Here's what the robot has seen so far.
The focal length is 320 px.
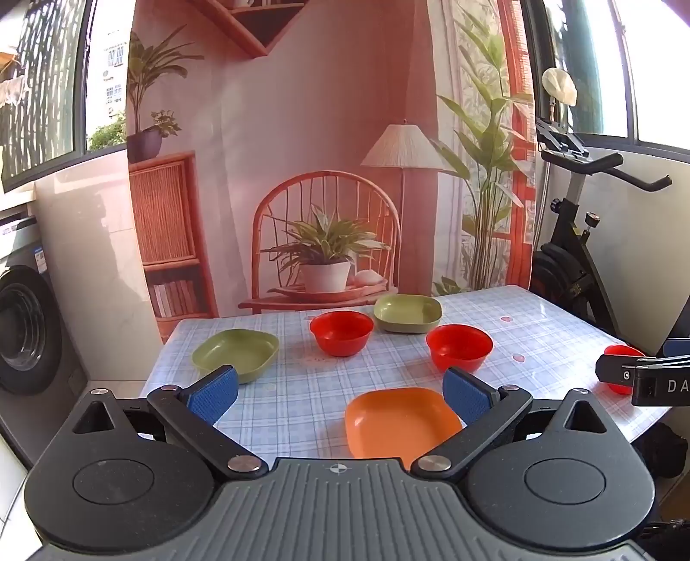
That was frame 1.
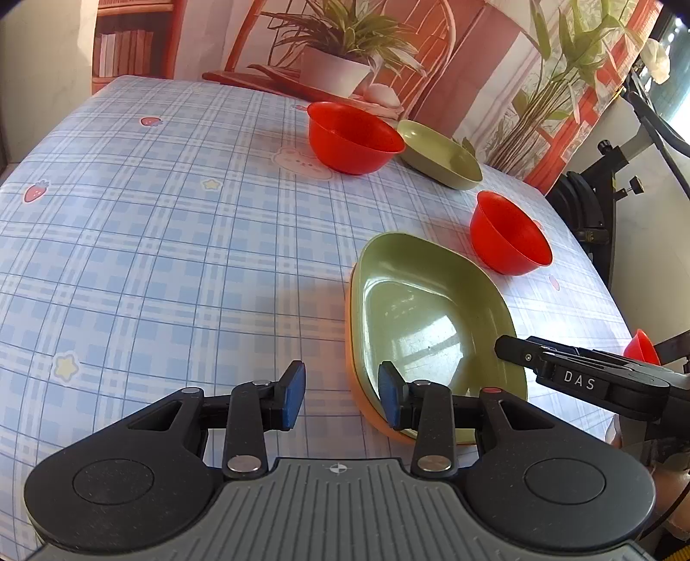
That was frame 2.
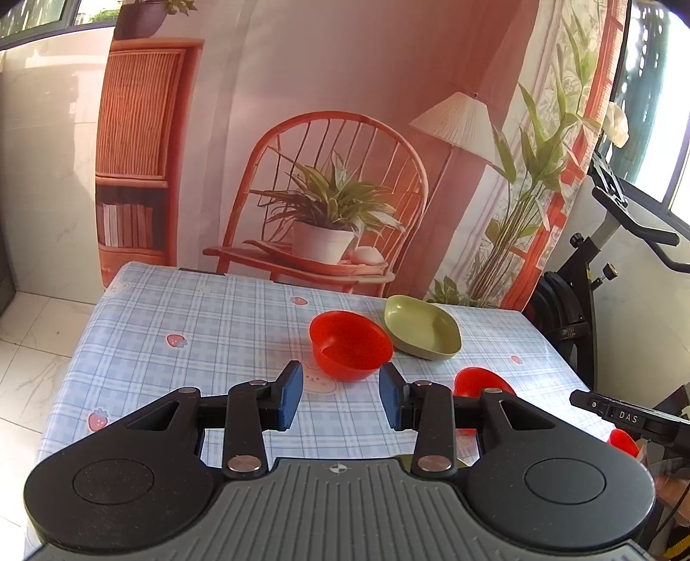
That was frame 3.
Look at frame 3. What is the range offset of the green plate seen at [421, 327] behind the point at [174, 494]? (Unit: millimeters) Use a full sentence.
Seen from the camera, the green plate seen at [421, 327] lies further off than the point at [174, 494] by about 551 mm.
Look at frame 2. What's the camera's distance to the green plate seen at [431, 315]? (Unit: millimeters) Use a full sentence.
The green plate seen at [431, 315] sits 233 mm from the camera.
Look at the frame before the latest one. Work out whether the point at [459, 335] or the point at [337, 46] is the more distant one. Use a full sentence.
Given the point at [459, 335] and the point at [337, 46], the farther one from the lens is the point at [337, 46].
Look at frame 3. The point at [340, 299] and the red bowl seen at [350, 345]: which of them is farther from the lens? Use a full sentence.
Of the two, the point at [340, 299] and the red bowl seen at [350, 345], the farther is the point at [340, 299].
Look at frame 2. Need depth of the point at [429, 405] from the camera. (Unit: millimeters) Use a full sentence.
Looking through the camera, the point at [429, 405] is about 84 mm away.
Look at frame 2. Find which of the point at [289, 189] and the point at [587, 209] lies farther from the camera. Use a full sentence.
Of the point at [289, 189] and the point at [587, 209], the more distant from the viewpoint is the point at [587, 209].
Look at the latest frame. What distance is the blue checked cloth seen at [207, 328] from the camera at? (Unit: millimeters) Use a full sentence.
Relative to the camera, the blue checked cloth seen at [207, 328] sits at a depth of 439 mm.
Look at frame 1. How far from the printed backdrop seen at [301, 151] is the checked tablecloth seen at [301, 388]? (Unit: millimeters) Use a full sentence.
Between the checked tablecloth seen at [301, 388] and the printed backdrop seen at [301, 151], the distance is 586 mm.
